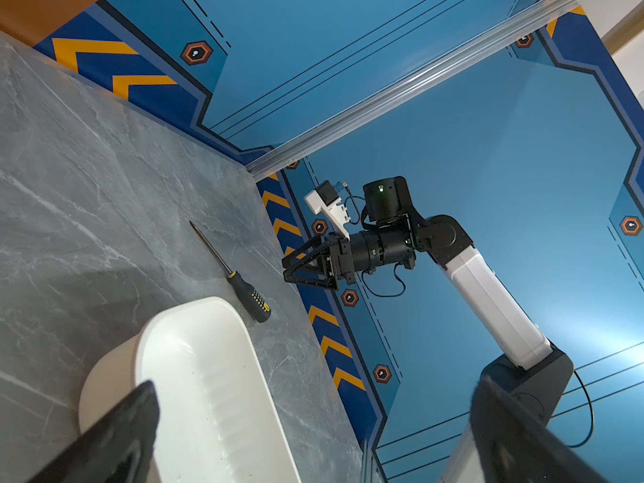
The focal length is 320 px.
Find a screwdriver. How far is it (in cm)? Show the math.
Pixel: (250, 299)
Endpoints: (189, 222), (267, 319)
Size in the image = sqrt((267 - 189)^2 + (319 - 222)^2) = 124 px
Physical size: about 18.8 cm
Depth = focal length * physical size / size in the image = 320 * 18.8 / 124 = 48.5 cm
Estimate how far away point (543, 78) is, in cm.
85.2
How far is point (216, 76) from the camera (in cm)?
53.5
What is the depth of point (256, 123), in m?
0.733
